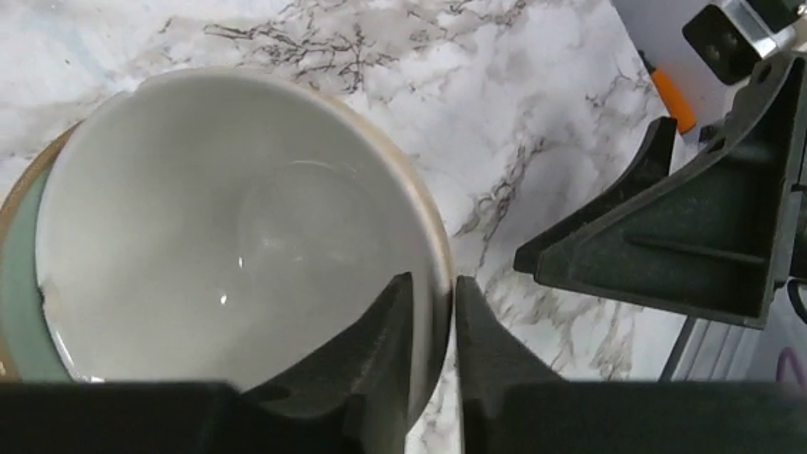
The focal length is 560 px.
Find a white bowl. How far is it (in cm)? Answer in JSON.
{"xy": [225, 217], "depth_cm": 17.5}
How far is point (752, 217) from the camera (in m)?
0.205
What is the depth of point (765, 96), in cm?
19.9
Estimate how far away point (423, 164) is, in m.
0.307
